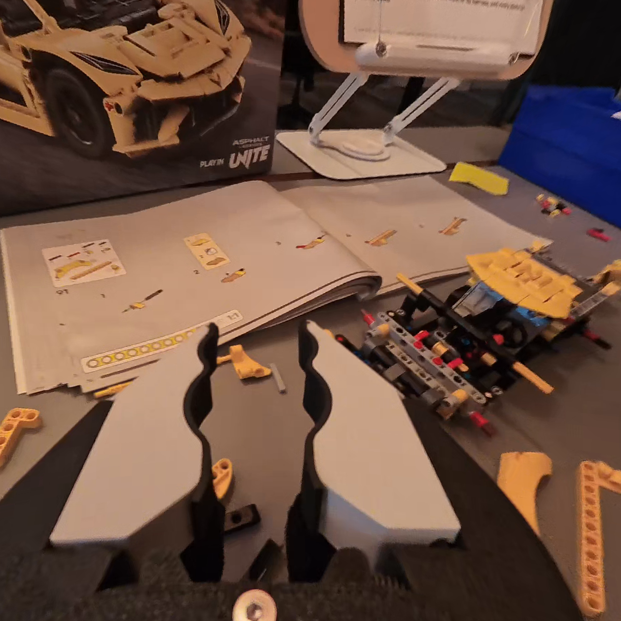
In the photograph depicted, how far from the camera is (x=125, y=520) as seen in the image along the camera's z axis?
0.057 meters

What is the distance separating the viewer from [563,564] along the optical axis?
0.614 feet

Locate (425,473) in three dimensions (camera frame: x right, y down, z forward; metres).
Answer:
(0.023, 0.034, 0.074)

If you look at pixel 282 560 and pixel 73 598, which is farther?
pixel 282 560

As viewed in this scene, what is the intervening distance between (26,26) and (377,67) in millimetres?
324

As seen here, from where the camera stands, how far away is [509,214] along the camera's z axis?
1.734 ft

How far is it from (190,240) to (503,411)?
28.2 cm

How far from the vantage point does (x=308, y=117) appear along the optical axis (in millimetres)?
2647

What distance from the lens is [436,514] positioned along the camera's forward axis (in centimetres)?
6.6

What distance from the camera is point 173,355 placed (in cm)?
10.6

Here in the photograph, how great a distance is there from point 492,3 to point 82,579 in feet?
2.051

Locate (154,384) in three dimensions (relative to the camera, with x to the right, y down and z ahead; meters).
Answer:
(-0.042, 0.021, 0.092)

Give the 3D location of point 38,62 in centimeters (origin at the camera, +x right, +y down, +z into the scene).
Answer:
(-21.0, -18.6, 28.2)

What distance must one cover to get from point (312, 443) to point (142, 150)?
1.246 ft

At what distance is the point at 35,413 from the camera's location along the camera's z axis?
0.574ft

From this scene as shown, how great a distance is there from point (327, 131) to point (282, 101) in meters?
2.510

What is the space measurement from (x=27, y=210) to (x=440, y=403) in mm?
381

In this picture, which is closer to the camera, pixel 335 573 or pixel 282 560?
pixel 335 573

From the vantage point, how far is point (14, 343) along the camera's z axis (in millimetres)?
213

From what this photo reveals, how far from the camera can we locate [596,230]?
52.8 cm
